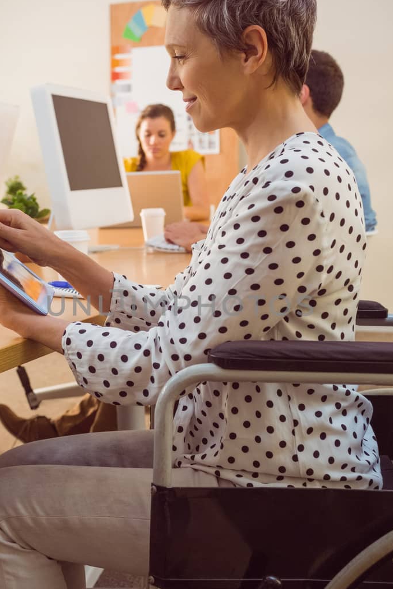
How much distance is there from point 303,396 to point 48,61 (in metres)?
4.83

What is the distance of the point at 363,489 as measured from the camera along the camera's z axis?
0.91 metres

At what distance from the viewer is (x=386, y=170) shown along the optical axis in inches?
189

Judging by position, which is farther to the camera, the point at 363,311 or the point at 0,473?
the point at 363,311

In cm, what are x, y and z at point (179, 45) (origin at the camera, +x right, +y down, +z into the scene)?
(-2, -34, 106)

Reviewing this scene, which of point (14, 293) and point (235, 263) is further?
point (14, 293)

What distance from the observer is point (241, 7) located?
3.32 feet

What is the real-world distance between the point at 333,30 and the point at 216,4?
4015mm

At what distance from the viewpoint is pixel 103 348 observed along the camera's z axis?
38.9 inches

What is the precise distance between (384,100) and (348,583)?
4311 millimetres

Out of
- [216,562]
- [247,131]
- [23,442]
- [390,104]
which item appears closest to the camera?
[216,562]

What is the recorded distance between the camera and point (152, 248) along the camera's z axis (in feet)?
7.46

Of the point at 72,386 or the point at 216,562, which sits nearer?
the point at 216,562

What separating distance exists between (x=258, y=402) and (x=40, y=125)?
1.45m

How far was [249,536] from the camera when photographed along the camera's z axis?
2.89 ft

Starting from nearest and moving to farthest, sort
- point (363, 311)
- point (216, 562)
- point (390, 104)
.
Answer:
point (216, 562) → point (363, 311) → point (390, 104)

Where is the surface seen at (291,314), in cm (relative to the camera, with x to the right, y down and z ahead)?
(12, 3, 96)

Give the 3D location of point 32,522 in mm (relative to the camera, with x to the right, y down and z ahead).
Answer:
(-206, 286, 959)

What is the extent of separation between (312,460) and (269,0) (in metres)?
0.60

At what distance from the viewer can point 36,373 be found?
4175 mm

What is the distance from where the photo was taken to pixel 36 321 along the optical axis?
3.53 ft

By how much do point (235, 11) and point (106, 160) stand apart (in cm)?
151

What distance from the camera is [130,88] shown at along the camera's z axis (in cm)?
513
